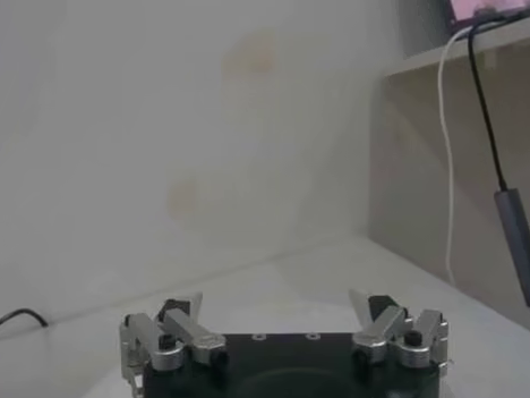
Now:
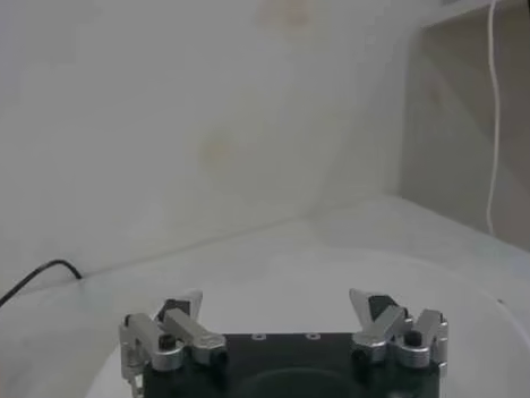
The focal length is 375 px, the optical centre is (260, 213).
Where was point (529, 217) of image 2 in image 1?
[496, 255]
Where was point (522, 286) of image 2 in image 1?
[475, 343]
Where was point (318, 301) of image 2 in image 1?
hidden
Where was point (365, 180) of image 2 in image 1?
[334, 223]
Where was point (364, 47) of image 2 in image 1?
[329, 95]
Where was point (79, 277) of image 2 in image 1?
[45, 324]
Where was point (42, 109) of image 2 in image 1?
[8, 158]
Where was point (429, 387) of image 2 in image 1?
on the gripper
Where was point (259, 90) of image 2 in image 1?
[227, 137]
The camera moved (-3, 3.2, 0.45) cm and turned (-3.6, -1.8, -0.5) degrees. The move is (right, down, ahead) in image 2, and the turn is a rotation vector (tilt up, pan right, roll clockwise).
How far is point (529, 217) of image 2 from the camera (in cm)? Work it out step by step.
Same point in image 1: (496, 255)
Lens distortion: small
Corrected for the turn = (496, 255) rotated by (3.6, 1.8, 0.5) degrees = (511, 234)
Shift in x = 511 − 529 = -18 px
Pixels from centre = 511 − 260 = 251 px
Depth = (focal length × move right − pixels from centre × move ahead) / shift = (375 × (-3) − 251 × 0.45) / (-18) = (-1125 − 112.95) / (-18) = -1237.95 / (-18) = 68.8 cm
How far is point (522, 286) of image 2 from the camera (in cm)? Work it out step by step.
Same point in image 1: (475, 343)
Lens distortion: small
Corrected for the turn = (475, 343) rotated by (3.6, 1.8, 0.5) degrees = (485, 321)
Shift in x = 485 − 522 = -37 px
Pixels from centre = 485 − 260 = 225 px
Depth = (focal length × move right − pixels from centre × move ahead) / shift = (375 × (-3) − 225 × 0.45) / (-37) = (-1125 − 101.25) / (-37) = -1226.25 / (-37) = 33.1 cm
